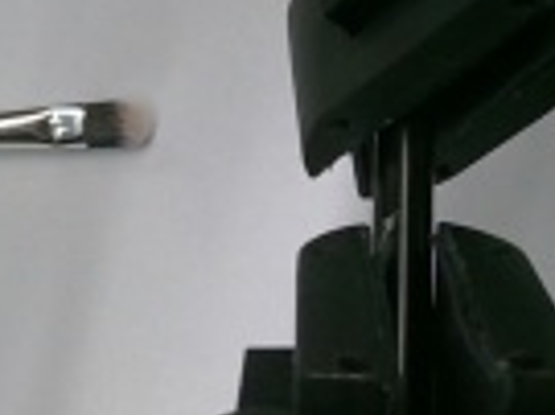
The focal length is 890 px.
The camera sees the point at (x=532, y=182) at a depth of 206 mm.
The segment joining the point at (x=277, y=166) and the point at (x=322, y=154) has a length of 99 mm.
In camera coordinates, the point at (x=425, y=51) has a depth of 101 mm.
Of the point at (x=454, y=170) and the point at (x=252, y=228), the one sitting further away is the point at (x=252, y=228).
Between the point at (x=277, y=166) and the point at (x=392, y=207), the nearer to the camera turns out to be the point at (x=392, y=207).
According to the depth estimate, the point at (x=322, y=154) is 104 mm from the camera.
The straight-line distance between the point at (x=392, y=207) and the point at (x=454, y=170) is 15 mm.
